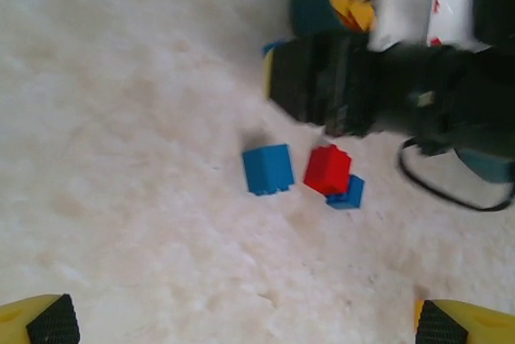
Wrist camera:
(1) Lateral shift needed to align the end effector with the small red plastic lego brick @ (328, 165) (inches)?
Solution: 3.2 to the right
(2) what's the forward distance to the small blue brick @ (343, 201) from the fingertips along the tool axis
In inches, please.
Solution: 12.2
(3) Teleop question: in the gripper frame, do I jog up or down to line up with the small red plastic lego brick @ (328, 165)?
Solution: down
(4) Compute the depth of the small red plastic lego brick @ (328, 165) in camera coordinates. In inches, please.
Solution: 16.8
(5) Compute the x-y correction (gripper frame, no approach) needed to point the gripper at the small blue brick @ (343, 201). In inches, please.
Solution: 3.9 to the right, 6.3 down
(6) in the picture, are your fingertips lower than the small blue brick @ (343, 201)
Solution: yes
